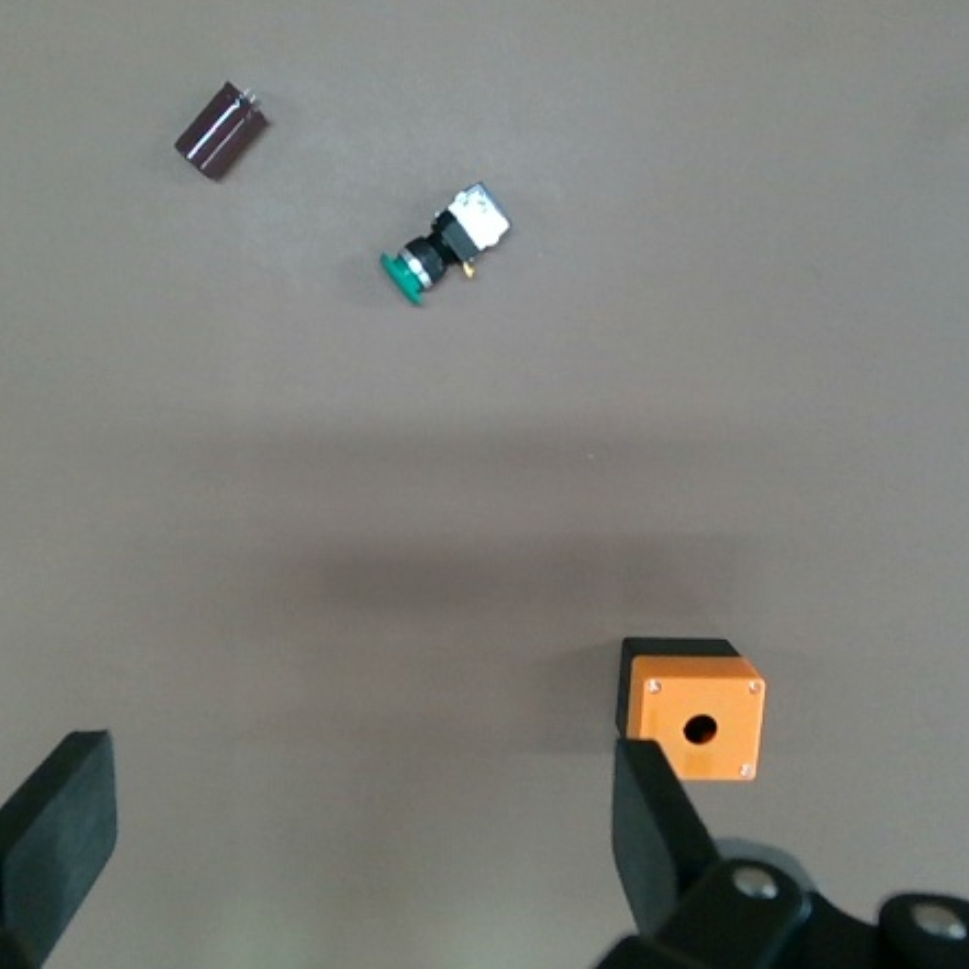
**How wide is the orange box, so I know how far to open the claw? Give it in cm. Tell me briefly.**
Around 8.8 cm across.

